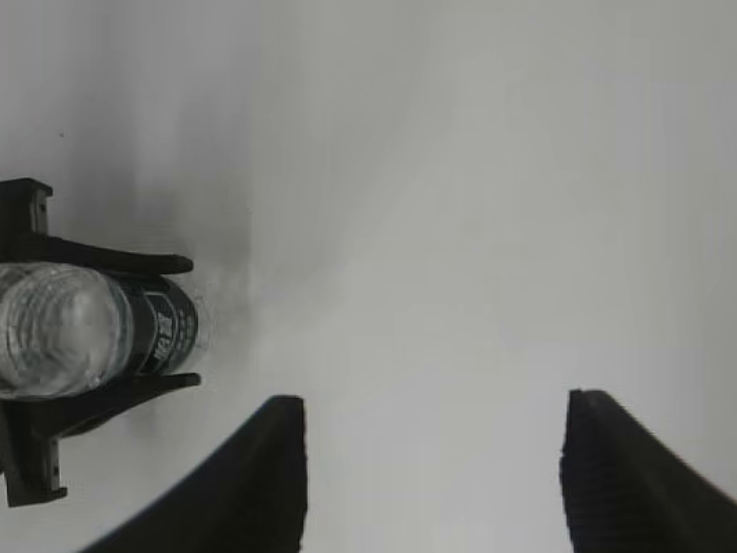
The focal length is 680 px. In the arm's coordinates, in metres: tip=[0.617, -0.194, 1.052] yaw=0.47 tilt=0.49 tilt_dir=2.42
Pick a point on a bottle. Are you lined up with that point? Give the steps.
Bottle: at (78, 329)
Spot straight below the gripper: (517, 355)
Error right in the image ~ -0.158 m
Error up in the image ~ 0.018 m
Image right, in the arm's axes = (cos(yaw), sin(yaw)) = (cos(0.47), sin(0.47)) = (0.892, 0.453)
Image up, in the arm's axes = (-sin(yaw), cos(yaw)) = (-0.453, 0.892)
Move = error right * image right + error up * image up = -0.158 * (0.892, 0.453) + 0.018 * (-0.453, 0.892) = (-0.149, -0.056) m
New position = tip + move = (0.617, -0.194) + (-0.149, -0.056) = (0.468, -0.250) m
Length of the move = sqrt((-0.149)**2 + (-0.056)**2) = 0.159 m
Lined up (within 0.02 m)? 0.159 >= 0.02, so no
